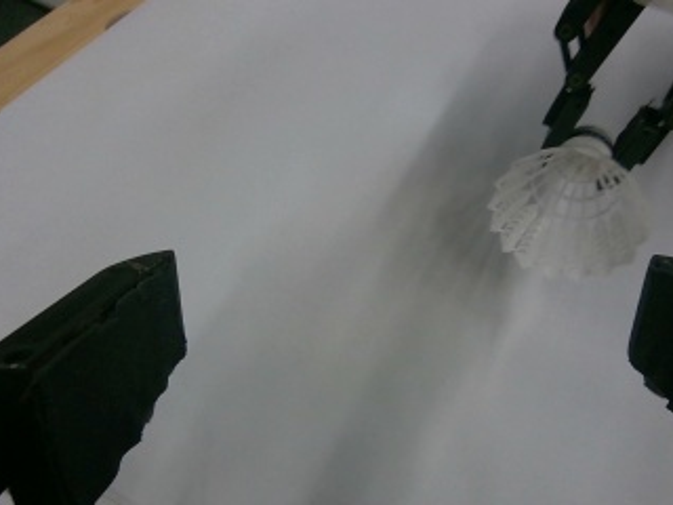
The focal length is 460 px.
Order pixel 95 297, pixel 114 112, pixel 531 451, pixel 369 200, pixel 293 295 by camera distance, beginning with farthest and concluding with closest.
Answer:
1. pixel 114 112
2. pixel 369 200
3. pixel 293 295
4. pixel 531 451
5. pixel 95 297

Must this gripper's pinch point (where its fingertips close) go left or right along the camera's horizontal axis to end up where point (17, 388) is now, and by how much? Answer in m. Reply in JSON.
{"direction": "left", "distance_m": 0.054}

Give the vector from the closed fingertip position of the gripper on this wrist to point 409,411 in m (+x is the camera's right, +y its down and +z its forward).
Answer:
(0.021, 0.080, 0.124)

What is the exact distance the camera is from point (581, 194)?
21.1 centimetres

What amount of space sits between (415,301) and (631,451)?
0.436 ft

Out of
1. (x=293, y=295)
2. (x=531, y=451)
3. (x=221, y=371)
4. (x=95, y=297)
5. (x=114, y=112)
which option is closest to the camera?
(x=95, y=297)

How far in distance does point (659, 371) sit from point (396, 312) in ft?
0.61

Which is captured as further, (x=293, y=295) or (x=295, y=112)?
(x=295, y=112)

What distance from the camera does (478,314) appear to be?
259 millimetres

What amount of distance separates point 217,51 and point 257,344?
0.26 meters

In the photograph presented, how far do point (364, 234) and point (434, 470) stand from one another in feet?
0.46

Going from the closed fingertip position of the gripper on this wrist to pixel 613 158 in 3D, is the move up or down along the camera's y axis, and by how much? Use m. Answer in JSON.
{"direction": "up", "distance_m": 0.047}

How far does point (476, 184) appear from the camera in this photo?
30.6 centimetres

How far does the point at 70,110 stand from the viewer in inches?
14.06

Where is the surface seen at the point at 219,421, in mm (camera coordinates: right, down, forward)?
(-60, 87, 238)

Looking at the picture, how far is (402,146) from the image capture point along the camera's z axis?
326 millimetres

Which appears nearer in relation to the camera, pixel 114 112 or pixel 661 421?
pixel 661 421

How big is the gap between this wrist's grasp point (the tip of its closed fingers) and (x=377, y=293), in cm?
16.0

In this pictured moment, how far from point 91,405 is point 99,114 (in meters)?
0.35

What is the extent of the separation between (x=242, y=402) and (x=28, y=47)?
393mm

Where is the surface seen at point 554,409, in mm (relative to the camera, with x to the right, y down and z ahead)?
(114, 82, 231)

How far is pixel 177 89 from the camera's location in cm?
36.5

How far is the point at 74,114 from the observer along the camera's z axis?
0.35 metres

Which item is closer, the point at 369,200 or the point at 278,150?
the point at 369,200

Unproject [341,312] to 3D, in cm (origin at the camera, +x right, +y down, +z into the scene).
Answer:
(0.3, 3.5, 26.4)

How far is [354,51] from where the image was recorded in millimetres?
381

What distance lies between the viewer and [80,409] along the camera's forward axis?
63 millimetres
